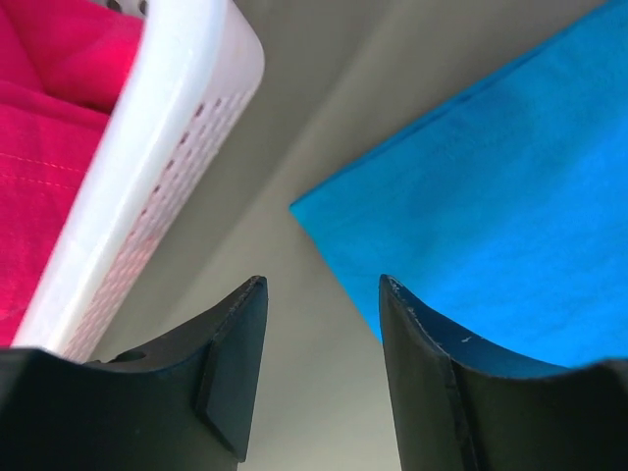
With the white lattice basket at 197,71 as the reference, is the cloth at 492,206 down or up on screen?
Down.
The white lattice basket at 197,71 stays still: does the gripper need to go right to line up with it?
No.
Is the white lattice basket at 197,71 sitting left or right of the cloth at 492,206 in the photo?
Left.
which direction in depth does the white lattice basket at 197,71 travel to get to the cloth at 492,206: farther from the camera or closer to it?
Farther.
